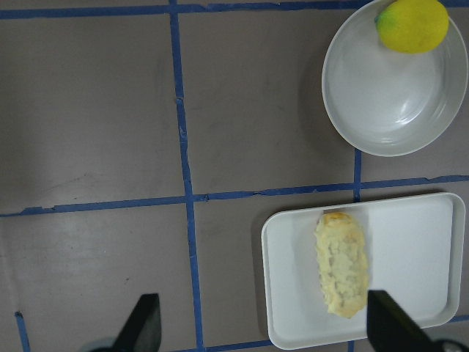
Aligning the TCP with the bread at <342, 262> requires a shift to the right.
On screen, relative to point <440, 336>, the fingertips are higher.
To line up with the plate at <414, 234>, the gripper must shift right.
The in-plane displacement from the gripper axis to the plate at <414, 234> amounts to 0.255 m to the right and 0.062 m down.
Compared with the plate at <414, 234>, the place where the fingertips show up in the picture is lower.
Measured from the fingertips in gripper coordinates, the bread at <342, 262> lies 0.131 m to the right, 0.086 m down and 0.293 m forward.
